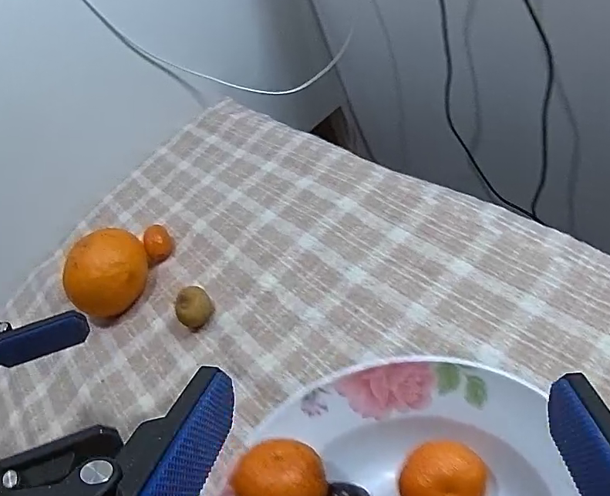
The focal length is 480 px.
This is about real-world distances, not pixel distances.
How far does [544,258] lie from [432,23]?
298 millimetres

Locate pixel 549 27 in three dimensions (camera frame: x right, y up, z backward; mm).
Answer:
(199, 190, -332)

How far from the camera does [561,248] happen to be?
0.819ft

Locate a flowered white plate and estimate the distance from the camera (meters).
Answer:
(531,420), 0.174 meters

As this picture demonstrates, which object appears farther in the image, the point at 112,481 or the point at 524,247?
the point at 524,247

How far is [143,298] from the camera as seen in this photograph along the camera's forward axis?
0.36m

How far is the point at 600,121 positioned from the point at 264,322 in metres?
0.34

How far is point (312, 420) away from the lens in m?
0.22

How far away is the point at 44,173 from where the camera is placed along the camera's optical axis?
43.6 cm

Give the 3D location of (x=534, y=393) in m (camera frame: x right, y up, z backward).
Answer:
(0.094, -0.061, -0.175)

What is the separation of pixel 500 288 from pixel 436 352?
5.2 centimetres

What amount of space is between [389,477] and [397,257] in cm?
13.7

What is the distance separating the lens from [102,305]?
0.33 metres

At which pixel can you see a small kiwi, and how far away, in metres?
(193, 308), 0.309 metres

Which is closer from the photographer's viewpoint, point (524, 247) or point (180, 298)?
point (524, 247)

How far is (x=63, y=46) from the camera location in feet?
1.30

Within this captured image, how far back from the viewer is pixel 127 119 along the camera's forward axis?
47.6 cm

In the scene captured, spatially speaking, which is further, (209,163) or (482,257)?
(209,163)

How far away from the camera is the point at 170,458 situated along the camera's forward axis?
8.4cm

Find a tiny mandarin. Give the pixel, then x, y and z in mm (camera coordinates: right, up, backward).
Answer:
(159, 244), at (-118, 3, -370)
